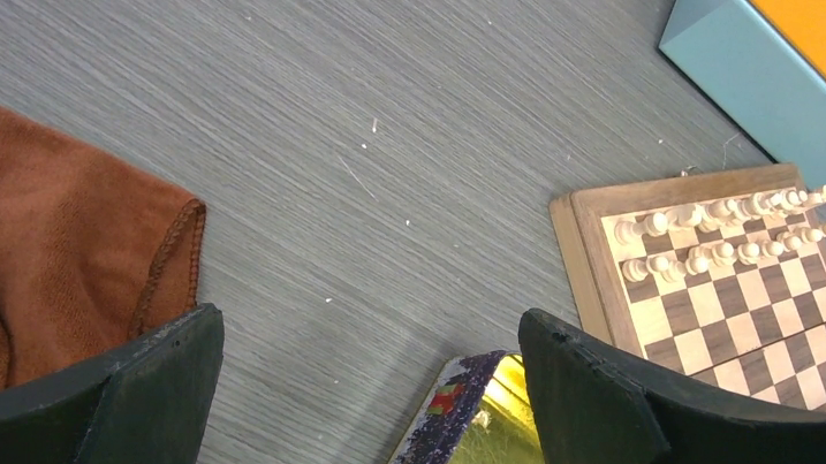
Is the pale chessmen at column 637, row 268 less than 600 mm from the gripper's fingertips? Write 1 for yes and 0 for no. 1
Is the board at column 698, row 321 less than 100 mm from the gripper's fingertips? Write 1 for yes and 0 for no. 0
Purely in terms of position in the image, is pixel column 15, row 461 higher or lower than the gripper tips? lower
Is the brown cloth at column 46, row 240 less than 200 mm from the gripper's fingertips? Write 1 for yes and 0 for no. 1
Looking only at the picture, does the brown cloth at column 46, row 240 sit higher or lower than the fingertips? higher
